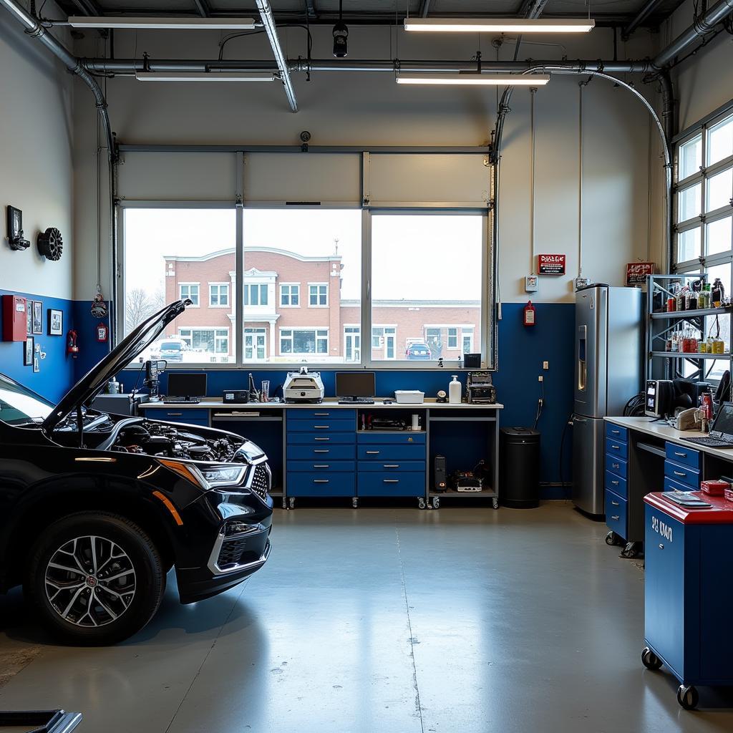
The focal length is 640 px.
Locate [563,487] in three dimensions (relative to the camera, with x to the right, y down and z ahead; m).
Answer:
(2.03, 1.24, 6.62)

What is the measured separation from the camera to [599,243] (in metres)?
6.69

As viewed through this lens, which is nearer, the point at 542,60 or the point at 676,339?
the point at 676,339

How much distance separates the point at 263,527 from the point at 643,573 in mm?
2642

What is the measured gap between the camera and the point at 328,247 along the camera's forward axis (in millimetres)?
6742

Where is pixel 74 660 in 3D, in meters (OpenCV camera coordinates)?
(-1.37, 1.38, 3.02)

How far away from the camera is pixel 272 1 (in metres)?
6.30

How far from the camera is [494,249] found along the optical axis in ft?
22.0

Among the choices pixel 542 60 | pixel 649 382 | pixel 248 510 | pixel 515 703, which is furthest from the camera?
pixel 542 60

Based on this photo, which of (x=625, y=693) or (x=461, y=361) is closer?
(x=625, y=693)

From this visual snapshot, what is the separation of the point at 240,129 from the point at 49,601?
5099 millimetres

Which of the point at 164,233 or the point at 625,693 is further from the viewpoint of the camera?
the point at 164,233

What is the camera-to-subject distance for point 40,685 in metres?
2.77

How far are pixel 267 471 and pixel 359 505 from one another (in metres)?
2.47

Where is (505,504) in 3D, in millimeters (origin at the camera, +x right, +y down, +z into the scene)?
(1350, 1343, 6266)

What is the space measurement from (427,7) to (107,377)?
190 inches

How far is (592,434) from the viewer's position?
19.0 ft

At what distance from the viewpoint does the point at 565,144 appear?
22.0 ft

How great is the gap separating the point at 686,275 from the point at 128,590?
5.06 meters

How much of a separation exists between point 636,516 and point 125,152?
593 centimetres

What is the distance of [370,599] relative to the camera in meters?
3.81

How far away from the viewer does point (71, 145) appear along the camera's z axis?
6.62 m

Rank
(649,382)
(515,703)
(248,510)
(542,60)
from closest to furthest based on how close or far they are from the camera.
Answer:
(515,703)
(248,510)
(649,382)
(542,60)
